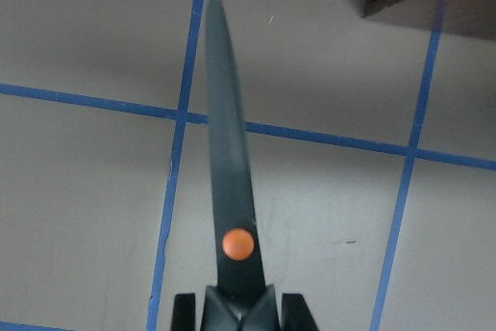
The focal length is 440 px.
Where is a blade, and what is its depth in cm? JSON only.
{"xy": [240, 276], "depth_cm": 14.7}
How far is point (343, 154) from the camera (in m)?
0.455
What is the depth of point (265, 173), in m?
0.454
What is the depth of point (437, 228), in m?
0.471
